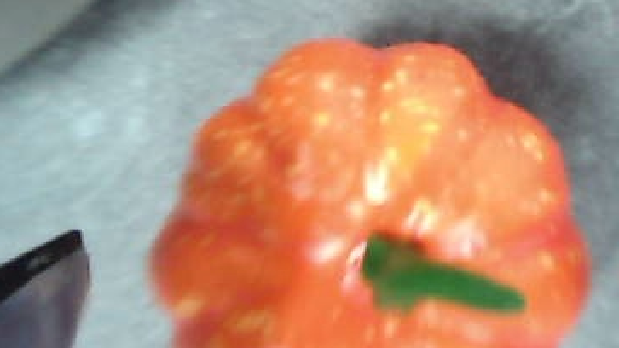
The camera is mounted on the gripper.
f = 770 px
Could you work out how far sideways the hand must move to line up with the orange pumpkin, in millimetres? A rough figure will do.
=> Right 2 mm.
